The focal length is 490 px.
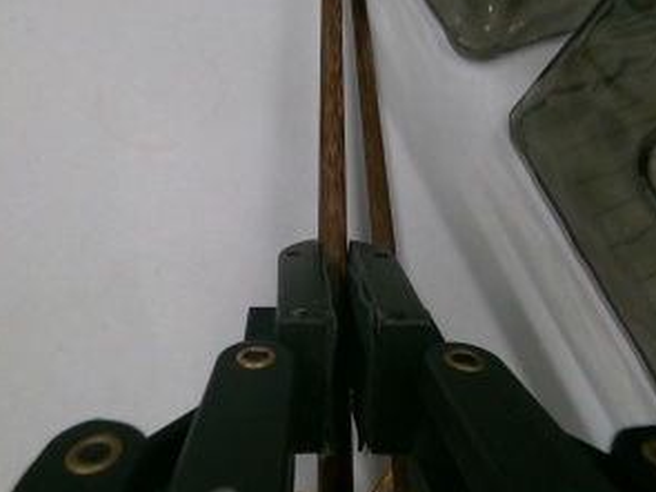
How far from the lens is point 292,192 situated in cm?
13.8

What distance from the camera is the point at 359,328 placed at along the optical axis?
8.3 cm

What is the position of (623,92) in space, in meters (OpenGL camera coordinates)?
(0.064, 0.033, -0.110)

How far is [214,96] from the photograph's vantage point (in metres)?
0.15

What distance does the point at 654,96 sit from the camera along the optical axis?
0.10 metres

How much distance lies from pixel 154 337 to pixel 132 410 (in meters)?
0.02

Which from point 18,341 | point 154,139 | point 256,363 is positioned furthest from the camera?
point 154,139

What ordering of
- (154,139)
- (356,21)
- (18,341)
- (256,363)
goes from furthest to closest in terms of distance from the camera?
1. (356,21)
2. (154,139)
3. (18,341)
4. (256,363)

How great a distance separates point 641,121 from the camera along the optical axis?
4.30 inches

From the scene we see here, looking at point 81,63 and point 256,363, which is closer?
point 256,363

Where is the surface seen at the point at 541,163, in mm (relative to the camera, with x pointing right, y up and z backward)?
(59, 23, -141)

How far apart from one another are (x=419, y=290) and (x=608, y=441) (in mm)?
57

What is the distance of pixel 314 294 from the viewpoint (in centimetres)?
8.2

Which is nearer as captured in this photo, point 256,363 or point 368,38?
point 256,363

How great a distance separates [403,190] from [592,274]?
5.6cm

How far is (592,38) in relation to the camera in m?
0.11

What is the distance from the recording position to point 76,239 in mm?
127

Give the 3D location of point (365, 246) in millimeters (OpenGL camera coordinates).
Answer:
(8, 0, -103)

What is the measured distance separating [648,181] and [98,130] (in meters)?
0.14

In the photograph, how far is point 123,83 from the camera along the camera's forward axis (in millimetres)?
146

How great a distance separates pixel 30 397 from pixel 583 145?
150 millimetres

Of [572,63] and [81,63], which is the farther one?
[81,63]
